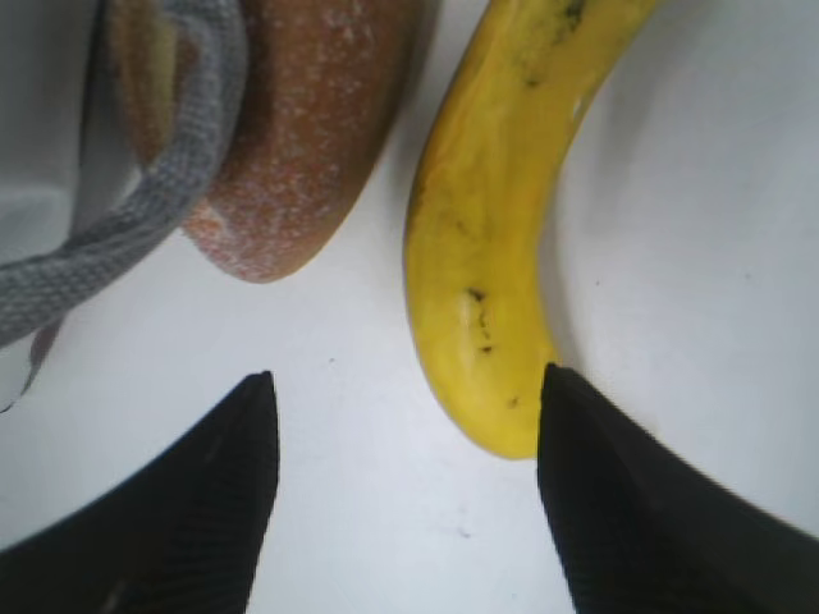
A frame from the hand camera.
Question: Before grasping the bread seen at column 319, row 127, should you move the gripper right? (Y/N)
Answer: N

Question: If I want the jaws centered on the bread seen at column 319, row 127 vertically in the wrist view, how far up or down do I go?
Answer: Should be 4.6 cm up.

